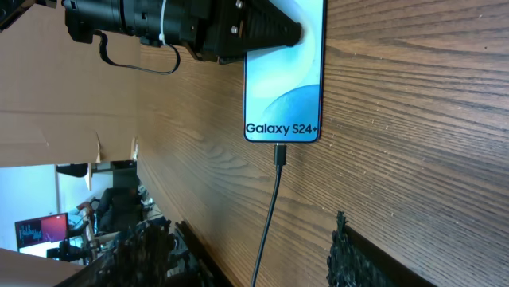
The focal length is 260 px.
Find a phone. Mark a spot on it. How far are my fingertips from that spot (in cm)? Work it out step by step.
Where the fingertips would meet: at (251, 237), depth ~ 9.5 cm
Phone: at (283, 68), depth ~ 25.8 cm
Ahead = object depth - fingertip depth = 25.8 - 9.5 = 16.3 cm
Right of the fingertips ~ 3.1 cm
Down from the fingertips ~ -10.8 cm
Distance = sqrt(ahead**2 + right**2 + down**2) = sqrt(16.3**2 + 3.1**2 + (-10.8)**2) = 19.8 cm
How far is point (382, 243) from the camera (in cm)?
21.3
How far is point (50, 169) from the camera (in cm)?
299.6
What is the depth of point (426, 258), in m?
0.188
